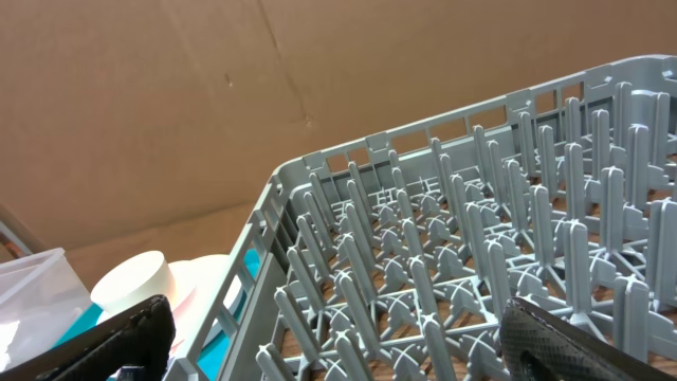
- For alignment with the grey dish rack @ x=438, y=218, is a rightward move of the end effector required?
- Yes.
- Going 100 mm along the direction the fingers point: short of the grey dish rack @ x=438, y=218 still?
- Yes.
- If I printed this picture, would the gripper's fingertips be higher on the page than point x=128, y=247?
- No.
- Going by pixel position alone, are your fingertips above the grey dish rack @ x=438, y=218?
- No.
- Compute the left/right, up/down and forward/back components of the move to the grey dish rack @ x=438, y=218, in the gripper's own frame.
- Right 109 mm / down 112 mm / forward 253 mm.
